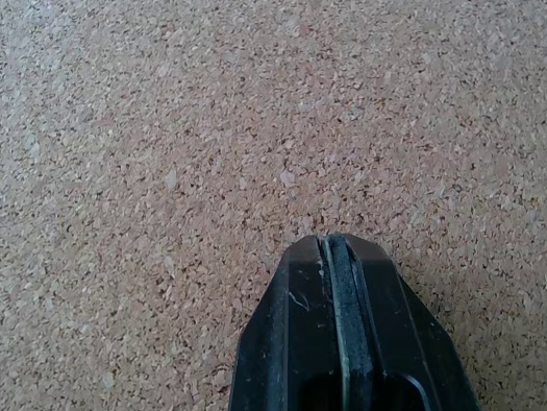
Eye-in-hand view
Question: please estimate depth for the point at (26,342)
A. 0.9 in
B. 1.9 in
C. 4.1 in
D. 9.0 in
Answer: C.

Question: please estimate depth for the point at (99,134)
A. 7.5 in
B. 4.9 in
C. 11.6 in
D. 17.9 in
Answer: B.

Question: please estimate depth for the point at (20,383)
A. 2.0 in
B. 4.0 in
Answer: B.

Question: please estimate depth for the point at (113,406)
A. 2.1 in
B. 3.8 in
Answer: B.

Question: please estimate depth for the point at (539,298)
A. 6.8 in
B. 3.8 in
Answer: B.

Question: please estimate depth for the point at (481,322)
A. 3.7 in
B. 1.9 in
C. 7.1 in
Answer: A.

